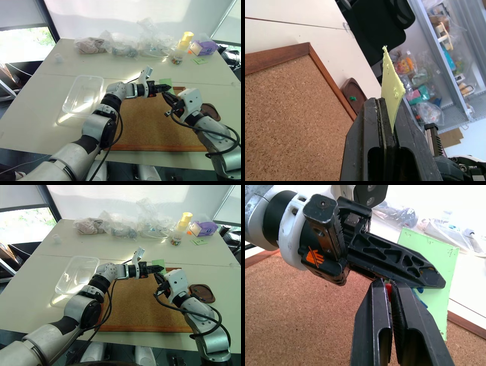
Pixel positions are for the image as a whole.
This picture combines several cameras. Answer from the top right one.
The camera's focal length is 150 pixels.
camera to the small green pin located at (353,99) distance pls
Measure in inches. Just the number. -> 12.0
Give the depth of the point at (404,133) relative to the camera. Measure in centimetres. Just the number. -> 6.3
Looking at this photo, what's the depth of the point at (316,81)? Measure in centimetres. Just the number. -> 22.1
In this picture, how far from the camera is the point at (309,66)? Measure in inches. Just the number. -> 8.7
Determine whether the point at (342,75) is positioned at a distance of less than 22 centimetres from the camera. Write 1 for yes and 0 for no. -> 0
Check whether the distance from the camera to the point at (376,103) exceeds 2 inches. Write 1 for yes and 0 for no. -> 1
